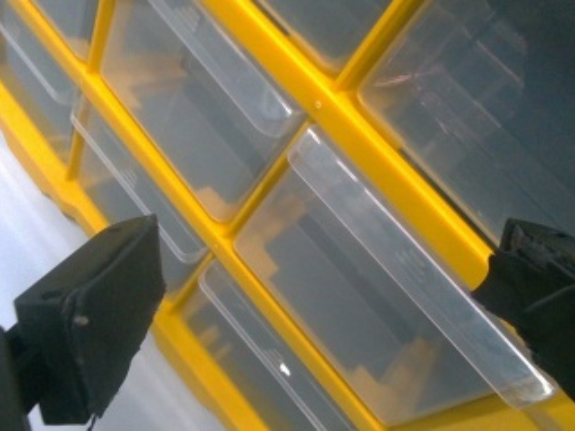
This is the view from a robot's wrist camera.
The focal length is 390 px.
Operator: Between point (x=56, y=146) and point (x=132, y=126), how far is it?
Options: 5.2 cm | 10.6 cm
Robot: 10.6 cm
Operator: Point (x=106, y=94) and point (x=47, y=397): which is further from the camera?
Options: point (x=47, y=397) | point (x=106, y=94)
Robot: point (x=106, y=94)
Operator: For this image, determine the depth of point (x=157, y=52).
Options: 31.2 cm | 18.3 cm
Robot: 18.3 cm
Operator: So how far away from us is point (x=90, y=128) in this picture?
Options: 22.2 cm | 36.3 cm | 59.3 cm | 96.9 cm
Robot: 22.2 cm
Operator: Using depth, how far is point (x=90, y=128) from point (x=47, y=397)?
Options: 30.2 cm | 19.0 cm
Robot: 19.0 cm
